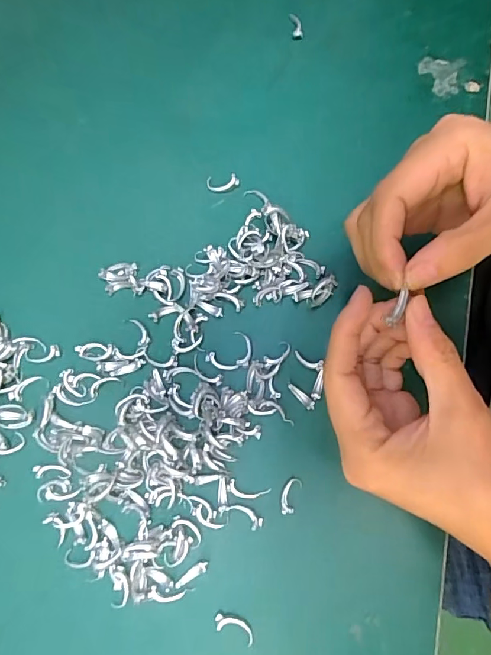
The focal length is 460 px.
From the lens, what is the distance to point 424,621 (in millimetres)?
248

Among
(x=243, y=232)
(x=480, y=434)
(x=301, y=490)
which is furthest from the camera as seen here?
(x=243, y=232)

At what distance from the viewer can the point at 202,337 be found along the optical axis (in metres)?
0.30

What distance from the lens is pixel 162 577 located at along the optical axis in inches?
10.56

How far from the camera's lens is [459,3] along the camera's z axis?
0.34m

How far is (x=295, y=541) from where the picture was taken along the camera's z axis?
26.4 cm

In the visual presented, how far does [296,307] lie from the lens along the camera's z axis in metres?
0.30

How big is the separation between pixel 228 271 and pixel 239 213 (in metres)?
0.04

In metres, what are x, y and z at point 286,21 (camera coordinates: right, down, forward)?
(0.036, -0.222, 0.349)

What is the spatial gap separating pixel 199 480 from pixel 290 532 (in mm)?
62

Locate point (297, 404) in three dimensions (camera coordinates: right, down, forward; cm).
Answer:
(3.6, 5.0, 28.0)

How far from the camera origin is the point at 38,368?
12.05 inches

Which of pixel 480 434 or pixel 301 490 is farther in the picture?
pixel 301 490

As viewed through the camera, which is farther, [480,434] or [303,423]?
[303,423]

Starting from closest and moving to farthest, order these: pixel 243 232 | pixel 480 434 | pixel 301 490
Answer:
pixel 480 434 < pixel 301 490 < pixel 243 232

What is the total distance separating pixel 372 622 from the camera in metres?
0.25

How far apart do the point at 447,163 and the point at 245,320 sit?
0.15m

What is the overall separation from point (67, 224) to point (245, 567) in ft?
0.83

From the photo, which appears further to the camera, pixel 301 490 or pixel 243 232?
pixel 243 232

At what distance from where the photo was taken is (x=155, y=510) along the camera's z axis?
276 mm

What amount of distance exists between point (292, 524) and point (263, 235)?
18.4cm

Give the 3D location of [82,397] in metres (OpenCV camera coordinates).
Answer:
(-0.095, 0.046, 0.297)

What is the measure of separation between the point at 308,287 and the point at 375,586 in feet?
0.61
